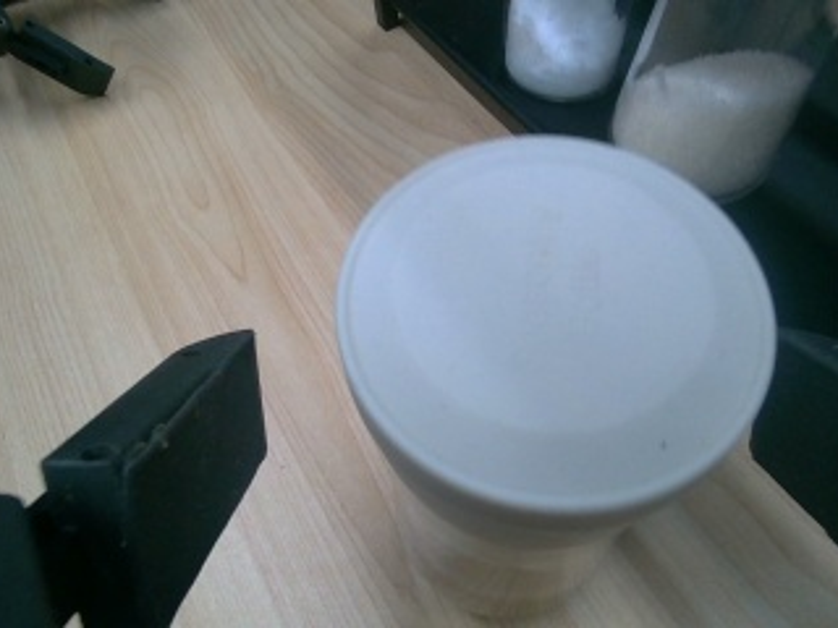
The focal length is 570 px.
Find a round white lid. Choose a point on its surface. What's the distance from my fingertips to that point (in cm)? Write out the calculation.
Where the fingertips would meet: at (497, 358), depth ≈ 11.2 cm
Round white lid: at (559, 333), depth ≈ 7.0 cm
Forward = object depth − fingertip depth = 7.0 − 11.2 = -4.2 cm
Right of the fingertips ≈ 0.4 cm
Down from the fingertips ≈ -0.6 cm
Distance = √(forward² + right² + down²) = √((-4.2)² + 0.4² + (-0.6)²) = 4.3 cm
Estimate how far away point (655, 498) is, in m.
0.062
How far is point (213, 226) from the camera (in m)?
0.261
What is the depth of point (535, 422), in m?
0.066
